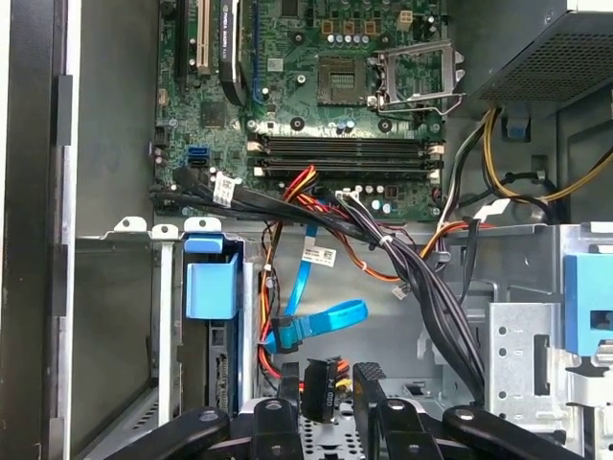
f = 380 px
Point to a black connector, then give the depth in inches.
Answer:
(320,390), 6 inches
